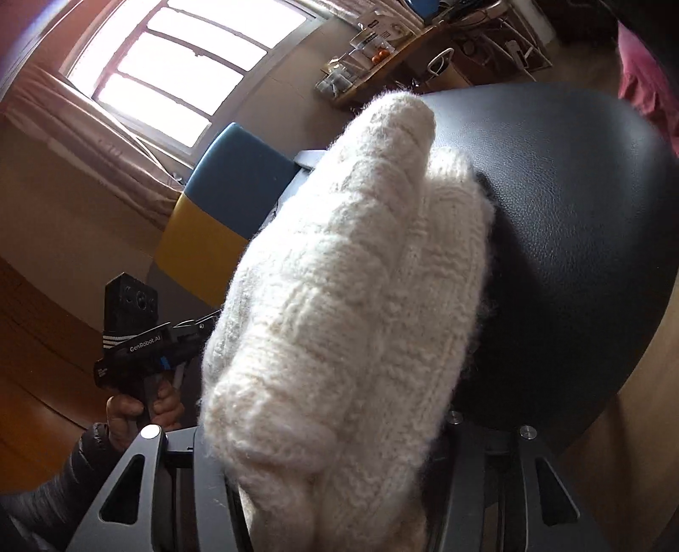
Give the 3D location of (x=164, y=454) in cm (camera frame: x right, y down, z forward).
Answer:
(-5.6, 5.1, 5.9)

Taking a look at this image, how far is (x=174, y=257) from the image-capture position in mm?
1009

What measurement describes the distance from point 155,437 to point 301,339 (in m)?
0.064

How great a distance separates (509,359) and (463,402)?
0.098 feet

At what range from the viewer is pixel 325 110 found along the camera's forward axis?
1041 mm

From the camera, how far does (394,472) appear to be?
6.2 cm

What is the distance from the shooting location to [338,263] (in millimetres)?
70

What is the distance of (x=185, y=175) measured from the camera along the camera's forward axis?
1033mm

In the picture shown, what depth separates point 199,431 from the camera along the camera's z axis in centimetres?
7.2

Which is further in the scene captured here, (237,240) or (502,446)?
(237,240)

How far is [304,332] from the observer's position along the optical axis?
2.62 inches

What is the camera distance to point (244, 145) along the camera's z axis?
86.3cm

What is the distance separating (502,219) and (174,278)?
1.256m

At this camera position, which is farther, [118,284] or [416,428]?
[118,284]

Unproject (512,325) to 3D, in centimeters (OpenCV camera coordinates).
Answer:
(8.4, 1.4, 10.4)

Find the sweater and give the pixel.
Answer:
(339, 297)

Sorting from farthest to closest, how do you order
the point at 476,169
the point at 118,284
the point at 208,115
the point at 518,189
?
the point at 208,115 > the point at 118,284 > the point at 476,169 > the point at 518,189

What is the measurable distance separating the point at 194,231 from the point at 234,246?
205mm
